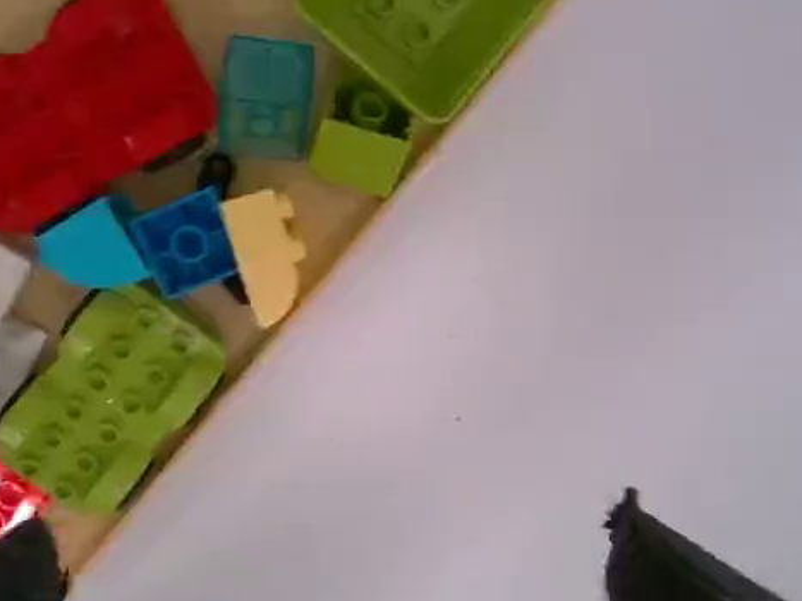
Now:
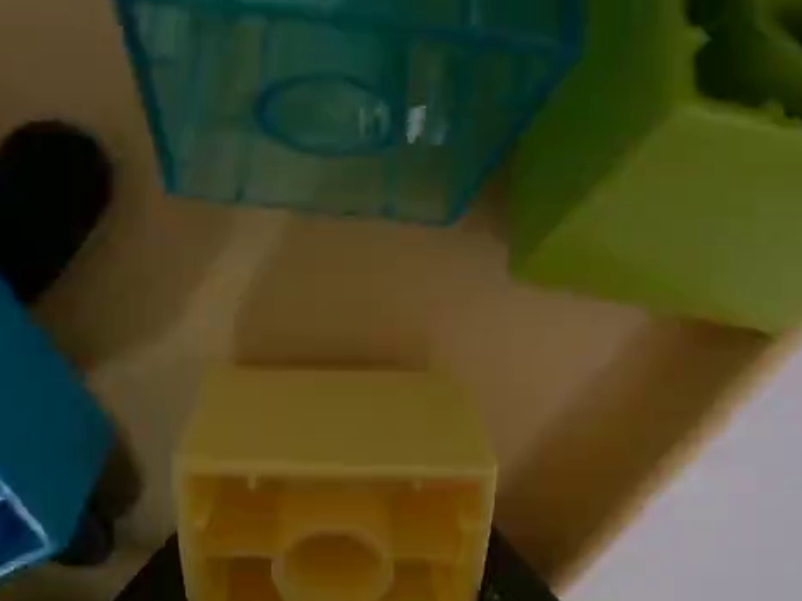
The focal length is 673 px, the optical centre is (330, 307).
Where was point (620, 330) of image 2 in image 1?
[365, 197]
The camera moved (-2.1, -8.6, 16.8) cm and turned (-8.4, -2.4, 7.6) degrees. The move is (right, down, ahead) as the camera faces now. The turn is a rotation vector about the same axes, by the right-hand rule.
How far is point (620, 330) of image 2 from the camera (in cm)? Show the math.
In image 1: (365, 197)
Lens distortion: small
Without the rotation = (365, 197) rotated by (8.4, 2.4, -7.6) degrees = (373, 86)
Shift in x = 373 - 620 = -247 px
Pixels from centre = 373 - 330 = 43 px
Depth = (focal length * move right - pixels from centre * move ahead) / shift = (673 * (-2.1) - 43 * 16.8) / (-247) = (-1413.3 - 722.4) / (-247) = -2135.7 / (-247) = 8.6 cm
